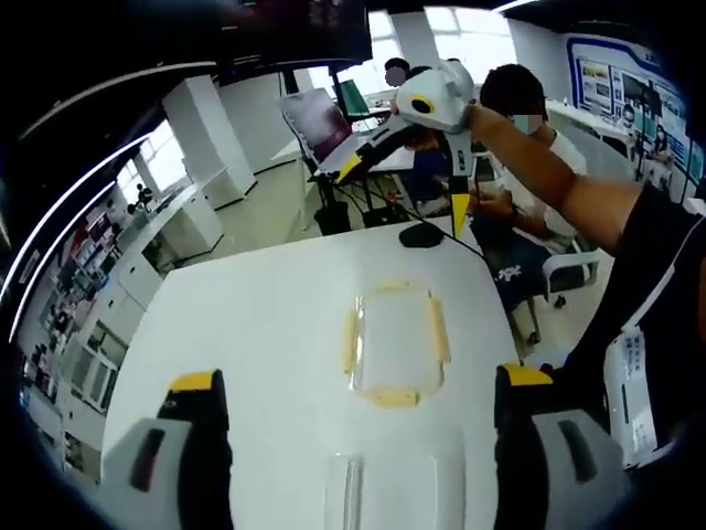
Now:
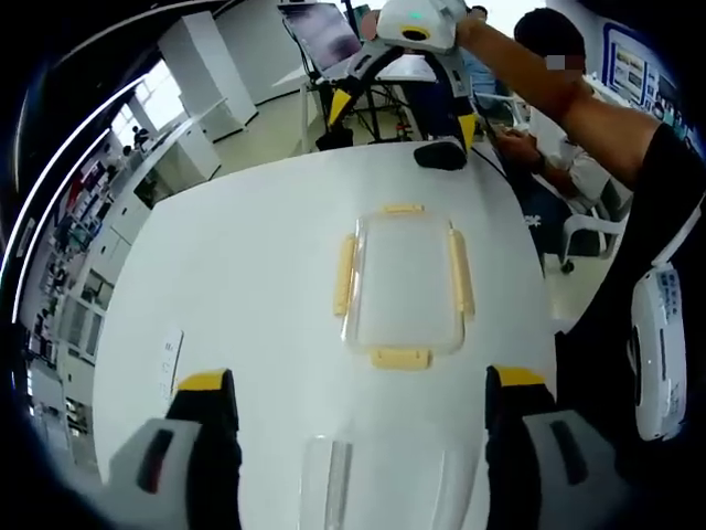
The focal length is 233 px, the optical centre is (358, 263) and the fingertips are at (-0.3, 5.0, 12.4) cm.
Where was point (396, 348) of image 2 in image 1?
[392, 391]
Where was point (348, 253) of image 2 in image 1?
[350, 324]
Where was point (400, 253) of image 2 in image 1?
[392, 321]
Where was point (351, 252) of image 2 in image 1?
[353, 323]
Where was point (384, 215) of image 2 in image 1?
[378, 292]
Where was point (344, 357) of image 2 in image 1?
[351, 401]
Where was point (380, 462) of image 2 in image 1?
[385, 477]
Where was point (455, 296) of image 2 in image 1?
[434, 349]
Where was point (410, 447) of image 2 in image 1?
[408, 465]
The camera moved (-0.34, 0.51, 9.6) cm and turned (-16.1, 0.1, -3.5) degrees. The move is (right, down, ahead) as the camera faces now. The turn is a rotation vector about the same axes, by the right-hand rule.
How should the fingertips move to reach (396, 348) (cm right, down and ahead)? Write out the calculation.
Match in image 1: (392, 391)
Lens distortion: too large to triangulate
Depth ~ 24.6 cm
Right of the camera ~ 4.3 cm
Down from the camera ~ 9.5 cm
From the fingertips = (right, down, depth) - fingertips = (4.3, 9.5, 24.6) - (-0.3, 5.0, 12.4) = (4.6, 4.5, 12.2) cm
If I closed now, would that point be between the fingertips? no
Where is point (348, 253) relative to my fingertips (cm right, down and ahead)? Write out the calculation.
Match in image 1: (350, 324)
Lens distortion: small
Corrected for the turn = (350, 324) rotated by (16.1, -0.1, 3.5) degrees = (348, 257)
Disparity in y = 257 - 253 = 4 px, too small to triangulate
Depth ~ 32.1 cm
Right of the camera = (x - centre x) * depth / focal length = (348 - 358) * 32.1 / 233 = -1.4 cm
Down from the camera = (y - centre y) * depth / focal length = (253 - 263) * 32.1 / 233 = -1.4 cm
From the fingertips = (right, down, depth) - fingertips = (-1.4, -1.4, 32.1) - (-0.3, 5.0, 12.4) = (-1.1, -6.4, 19.7) cm
If I closed now, would that point be between the fingertips? no
